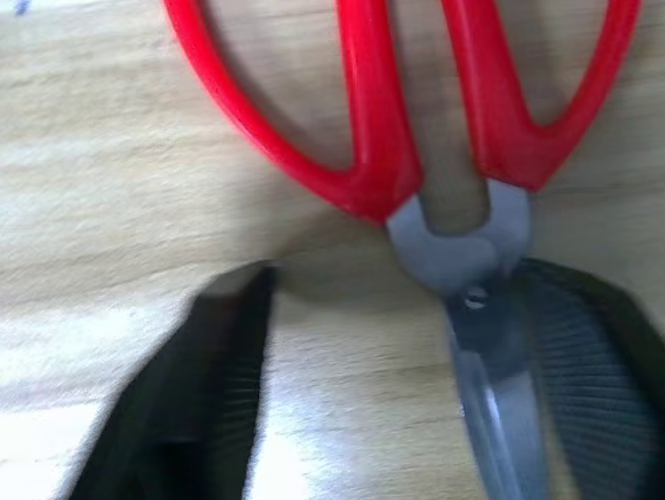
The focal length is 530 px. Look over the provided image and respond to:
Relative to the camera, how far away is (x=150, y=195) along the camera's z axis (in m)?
0.107

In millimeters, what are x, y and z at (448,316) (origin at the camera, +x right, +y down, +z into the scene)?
(22, 13, 100)

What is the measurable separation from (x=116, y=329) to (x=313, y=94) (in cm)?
6.3

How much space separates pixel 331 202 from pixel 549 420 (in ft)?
0.193

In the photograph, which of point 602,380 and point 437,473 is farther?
point 437,473

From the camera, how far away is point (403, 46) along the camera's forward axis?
0.333 feet

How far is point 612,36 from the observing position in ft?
0.311

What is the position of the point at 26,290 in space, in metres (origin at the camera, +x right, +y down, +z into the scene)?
(-0.063, 0.008, 0.110)

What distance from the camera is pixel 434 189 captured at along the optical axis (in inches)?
4.02

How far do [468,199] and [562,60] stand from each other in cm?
3.3

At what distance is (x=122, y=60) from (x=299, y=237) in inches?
2.00

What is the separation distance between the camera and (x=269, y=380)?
108 mm

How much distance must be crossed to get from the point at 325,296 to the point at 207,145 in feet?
0.126

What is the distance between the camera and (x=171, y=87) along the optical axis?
0.105m

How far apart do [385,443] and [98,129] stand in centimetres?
8.6

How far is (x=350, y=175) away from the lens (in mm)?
99

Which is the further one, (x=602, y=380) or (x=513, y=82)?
(x=513, y=82)

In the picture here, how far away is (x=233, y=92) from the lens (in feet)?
0.325

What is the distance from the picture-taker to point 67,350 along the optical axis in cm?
11.1

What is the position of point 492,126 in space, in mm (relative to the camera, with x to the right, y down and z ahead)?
(29, -23, 96)
